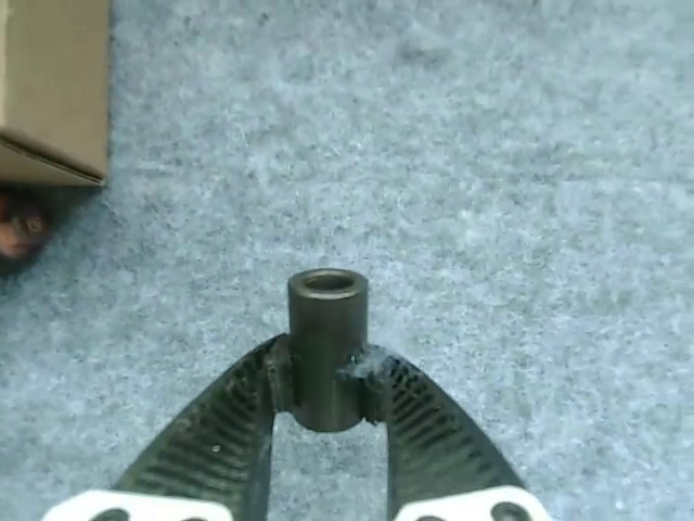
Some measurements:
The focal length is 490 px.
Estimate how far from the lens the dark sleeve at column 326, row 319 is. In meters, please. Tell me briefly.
From the lens, the dark sleeve at column 326, row 319 is about 0.104 meters away.
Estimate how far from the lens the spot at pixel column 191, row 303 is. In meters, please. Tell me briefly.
From the lens, the spot at pixel column 191, row 303 is about 0.156 meters away.
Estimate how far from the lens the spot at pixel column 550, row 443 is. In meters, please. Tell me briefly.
From the lens, the spot at pixel column 550, row 443 is about 0.155 meters away.
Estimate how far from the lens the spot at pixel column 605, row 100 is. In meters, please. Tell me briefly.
From the lens, the spot at pixel column 605, row 100 is about 0.160 meters away.
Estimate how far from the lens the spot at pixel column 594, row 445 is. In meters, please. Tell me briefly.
From the lens, the spot at pixel column 594, row 445 is about 0.155 meters away.
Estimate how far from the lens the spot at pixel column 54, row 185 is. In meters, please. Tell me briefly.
From the lens, the spot at pixel column 54, row 185 is about 0.155 meters away.
